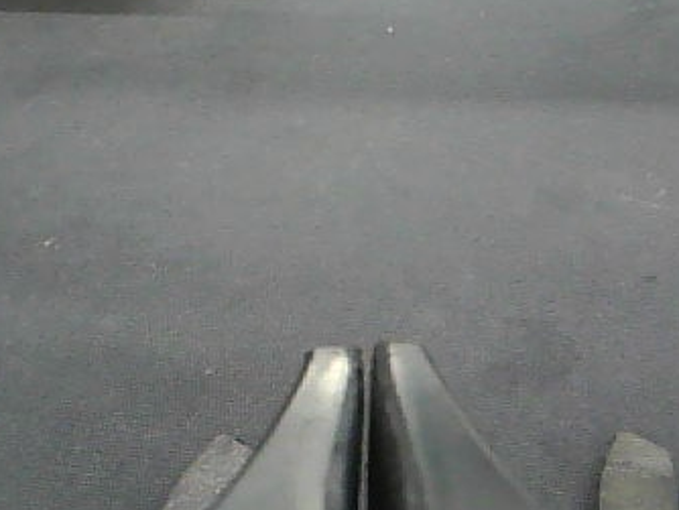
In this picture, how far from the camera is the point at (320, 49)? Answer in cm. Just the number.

90.9

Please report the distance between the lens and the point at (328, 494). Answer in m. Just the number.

0.090

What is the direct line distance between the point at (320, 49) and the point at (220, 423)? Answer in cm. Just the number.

48.8

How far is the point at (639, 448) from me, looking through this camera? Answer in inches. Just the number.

17.7

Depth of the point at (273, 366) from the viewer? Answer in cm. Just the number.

53.5

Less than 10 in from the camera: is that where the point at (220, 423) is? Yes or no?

No.

